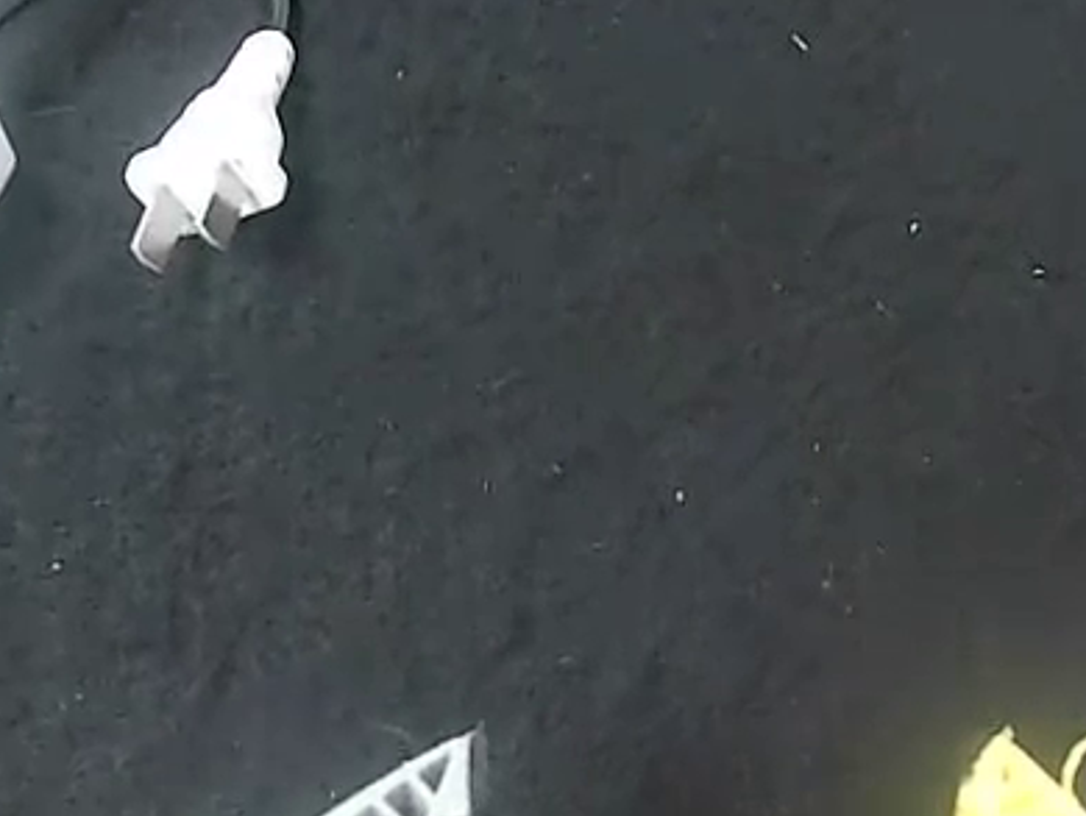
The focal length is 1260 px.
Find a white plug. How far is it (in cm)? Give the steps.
Location: (213, 174)
Opposite edges: (180, 117), (273, 205)
Apparent size = sqrt((273 - 180)^2 + (205 - 117)^2) = 128 px
Physical size: about 2.1 cm
Depth = focal length * physical size / apparent size = 1260 * 2.1 / 128 = 20.7 cm
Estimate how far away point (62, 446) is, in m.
0.193
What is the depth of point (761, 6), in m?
0.246
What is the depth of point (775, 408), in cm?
20.6
